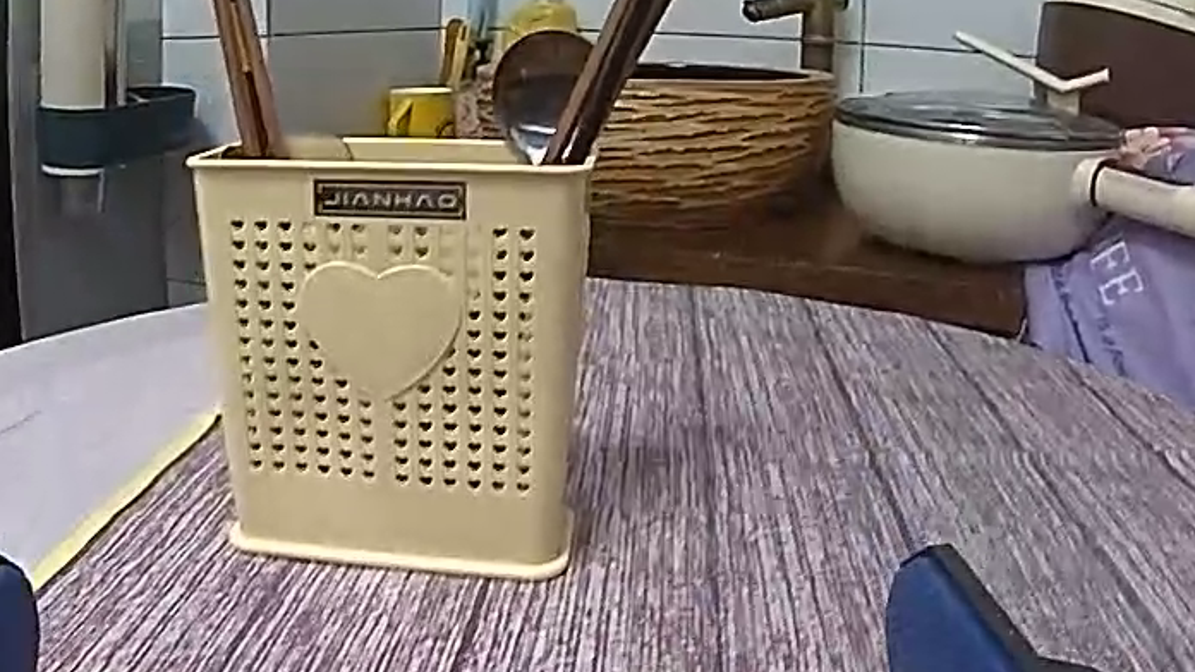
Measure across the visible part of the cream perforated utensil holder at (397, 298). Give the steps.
Physical span ~ 13.2 cm
Edges: (215, 348), (577, 361)
Span in pixels = sqrt((577 - 215)**2 + (361 - 348)**2) = 362 px
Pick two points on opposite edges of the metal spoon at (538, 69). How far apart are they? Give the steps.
Physical span ~ 4.6 cm
Edges: (507, 140), (556, 30)
Span in pixels = sqrt((556 - 507)**2 + (140 - 30)**2) = 120 px
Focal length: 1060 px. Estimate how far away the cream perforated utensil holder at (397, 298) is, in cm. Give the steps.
Distance from the camera = focal length * physical span / span in pixels = 1060 * 13.2 / 362 = 38.7 cm
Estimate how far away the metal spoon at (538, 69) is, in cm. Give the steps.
Distance from the camera = focal length * physical span / span in pixels = 1060 * 4.6 / 120 = 40.6 cm
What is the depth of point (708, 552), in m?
0.398
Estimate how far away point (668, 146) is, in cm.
95.4
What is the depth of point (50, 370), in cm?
59.9
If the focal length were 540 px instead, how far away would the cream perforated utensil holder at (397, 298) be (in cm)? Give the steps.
Distance from the camera = focal length * physical span / span in pixels = 540 * 13.2 / 362 = 19.7 cm
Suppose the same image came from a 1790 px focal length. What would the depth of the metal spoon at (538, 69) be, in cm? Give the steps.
Distance from the camera = focal length * physical span / span in pixels = 1790 * 4.6 / 120 = 68.6 cm
